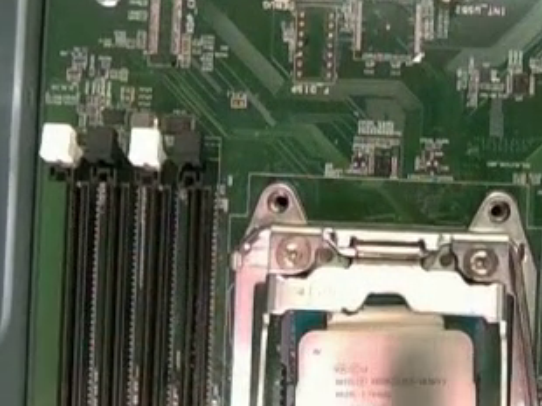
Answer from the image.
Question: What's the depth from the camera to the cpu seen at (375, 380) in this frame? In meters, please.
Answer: About 0.168 meters

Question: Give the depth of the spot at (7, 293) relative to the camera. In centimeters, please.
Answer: About 18.1 centimeters

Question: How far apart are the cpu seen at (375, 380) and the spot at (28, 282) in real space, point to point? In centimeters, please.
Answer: About 9.0 centimeters

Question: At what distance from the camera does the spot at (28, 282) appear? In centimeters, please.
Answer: About 18.6 centimeters

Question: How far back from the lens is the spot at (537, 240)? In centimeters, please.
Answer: About 16.8 centimeters

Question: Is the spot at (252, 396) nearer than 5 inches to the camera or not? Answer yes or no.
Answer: No

